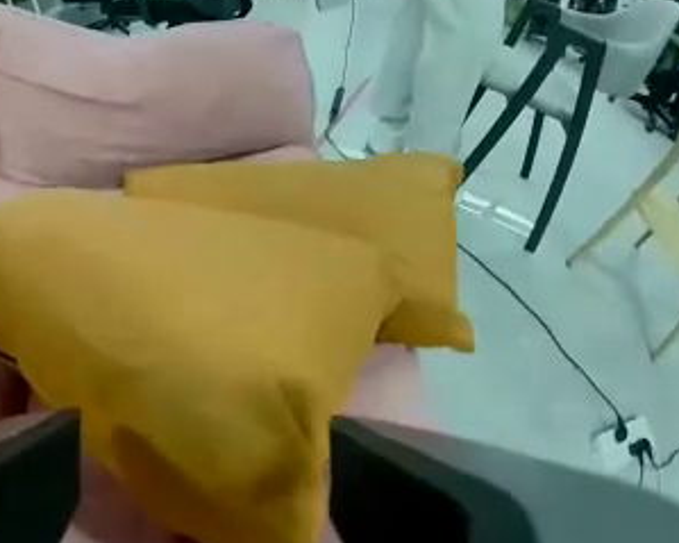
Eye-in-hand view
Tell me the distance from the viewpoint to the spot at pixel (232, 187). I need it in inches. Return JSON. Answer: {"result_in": 11.6}
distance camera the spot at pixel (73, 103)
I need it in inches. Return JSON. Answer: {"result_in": 10.7}
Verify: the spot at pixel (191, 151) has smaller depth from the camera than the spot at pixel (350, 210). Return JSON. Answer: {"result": false}
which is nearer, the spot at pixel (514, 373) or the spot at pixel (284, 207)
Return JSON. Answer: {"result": "spot at pixel (284, 207)"}
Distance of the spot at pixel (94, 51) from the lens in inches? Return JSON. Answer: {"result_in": 10.8}
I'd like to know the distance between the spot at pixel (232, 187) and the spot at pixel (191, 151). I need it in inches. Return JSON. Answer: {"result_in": 4.6}
